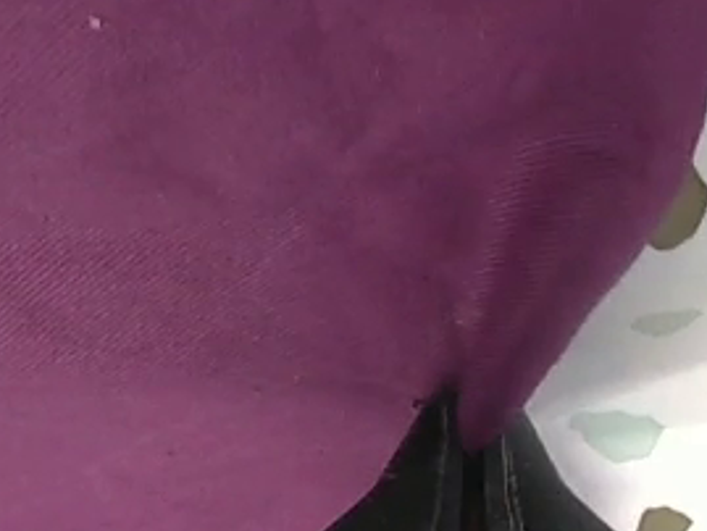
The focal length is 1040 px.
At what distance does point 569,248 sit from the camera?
0.370 ft

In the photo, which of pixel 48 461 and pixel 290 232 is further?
pixel 48 461

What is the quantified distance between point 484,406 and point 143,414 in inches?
1.88

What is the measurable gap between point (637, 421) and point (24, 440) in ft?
0.288

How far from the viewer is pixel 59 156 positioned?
115 millimetres

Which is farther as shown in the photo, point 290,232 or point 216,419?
point 216,419

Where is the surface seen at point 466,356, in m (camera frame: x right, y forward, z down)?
(0.014, 0.128, 0.011)

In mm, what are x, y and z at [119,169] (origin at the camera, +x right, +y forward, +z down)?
(-25, 115, -10)

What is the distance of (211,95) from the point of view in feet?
0.352

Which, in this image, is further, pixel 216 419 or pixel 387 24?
pixel 216 419

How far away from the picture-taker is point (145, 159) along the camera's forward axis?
0.374 ft

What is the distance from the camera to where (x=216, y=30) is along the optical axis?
10.1 centimetres

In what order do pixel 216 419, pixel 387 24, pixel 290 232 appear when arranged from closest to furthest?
pixel 387 24
pixel 290 232
pixel 216 419

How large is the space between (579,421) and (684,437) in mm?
16

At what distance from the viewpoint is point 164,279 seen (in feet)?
0.417

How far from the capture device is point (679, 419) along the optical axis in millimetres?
142

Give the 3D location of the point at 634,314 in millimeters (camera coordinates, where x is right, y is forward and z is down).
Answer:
(35, 127, 6)

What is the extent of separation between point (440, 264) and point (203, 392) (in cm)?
4.0

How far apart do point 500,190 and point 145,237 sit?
0.042m

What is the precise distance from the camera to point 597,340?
13.1cm

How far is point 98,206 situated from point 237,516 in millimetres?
68

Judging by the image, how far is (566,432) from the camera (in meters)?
0.148

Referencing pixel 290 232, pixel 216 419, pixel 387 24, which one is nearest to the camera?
pixel 387 24
